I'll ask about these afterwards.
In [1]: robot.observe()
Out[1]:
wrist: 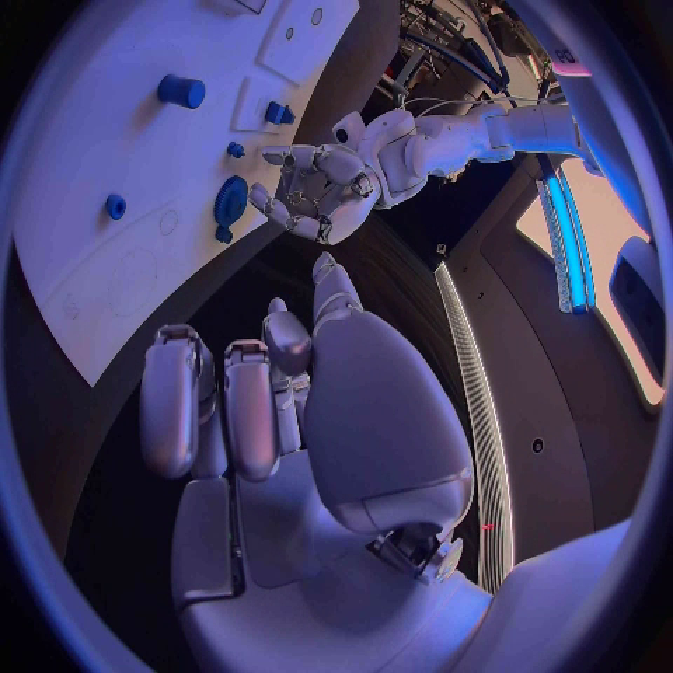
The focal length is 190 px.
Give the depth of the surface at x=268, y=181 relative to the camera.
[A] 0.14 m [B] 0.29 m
[B]

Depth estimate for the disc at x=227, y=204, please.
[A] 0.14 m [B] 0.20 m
[B]

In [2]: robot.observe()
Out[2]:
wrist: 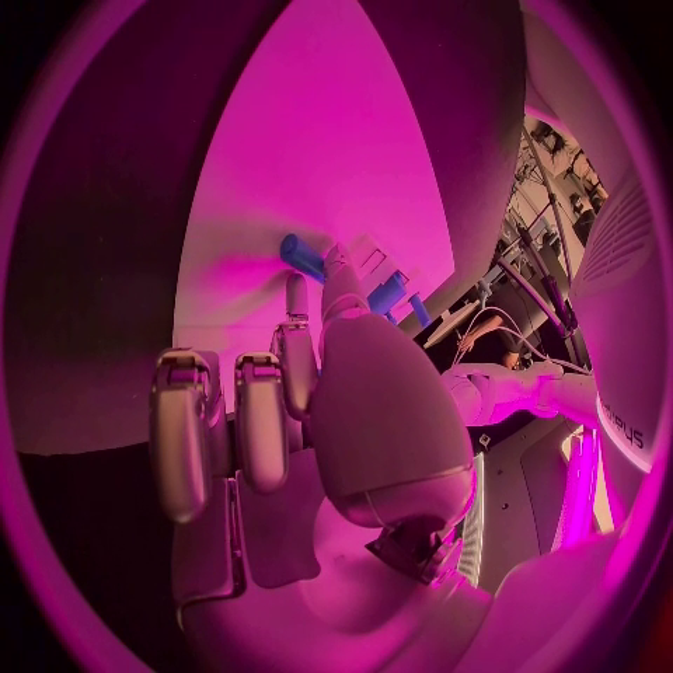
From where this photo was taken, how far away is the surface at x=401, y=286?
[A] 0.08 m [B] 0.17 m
[B]

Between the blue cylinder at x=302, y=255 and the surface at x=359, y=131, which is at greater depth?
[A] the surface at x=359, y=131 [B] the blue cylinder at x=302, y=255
[B]

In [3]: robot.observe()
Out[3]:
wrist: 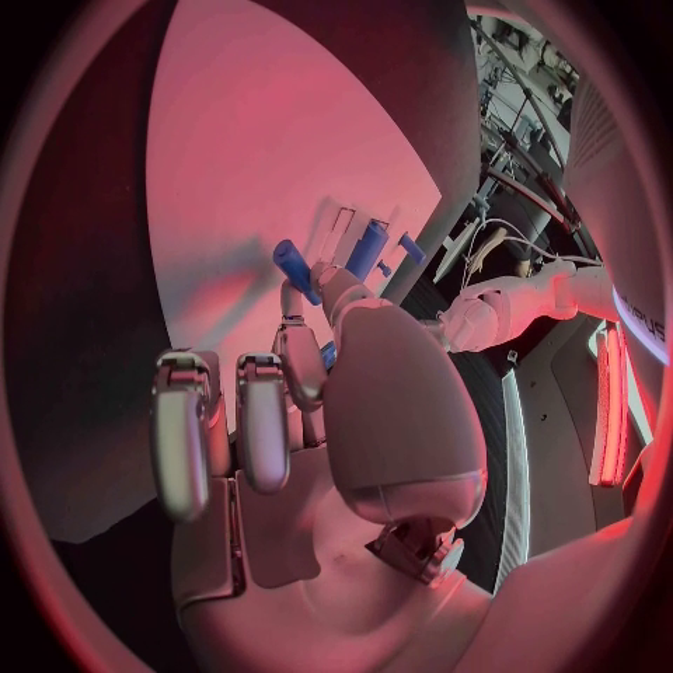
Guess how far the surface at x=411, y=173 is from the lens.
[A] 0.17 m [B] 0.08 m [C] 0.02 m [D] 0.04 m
[A]

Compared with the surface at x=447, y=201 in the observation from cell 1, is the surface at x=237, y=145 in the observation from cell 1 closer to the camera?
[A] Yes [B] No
[A]

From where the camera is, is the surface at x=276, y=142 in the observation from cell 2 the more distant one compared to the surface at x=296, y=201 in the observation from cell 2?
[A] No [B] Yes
[A]

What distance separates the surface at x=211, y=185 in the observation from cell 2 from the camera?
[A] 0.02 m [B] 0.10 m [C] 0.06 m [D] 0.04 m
[C]

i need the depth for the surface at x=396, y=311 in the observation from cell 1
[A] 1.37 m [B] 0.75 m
[A]

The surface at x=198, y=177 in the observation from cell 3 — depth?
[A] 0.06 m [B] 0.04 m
[A]

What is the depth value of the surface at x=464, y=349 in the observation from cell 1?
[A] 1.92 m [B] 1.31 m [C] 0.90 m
[A]

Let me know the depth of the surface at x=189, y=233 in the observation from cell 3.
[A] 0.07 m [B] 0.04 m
[A]

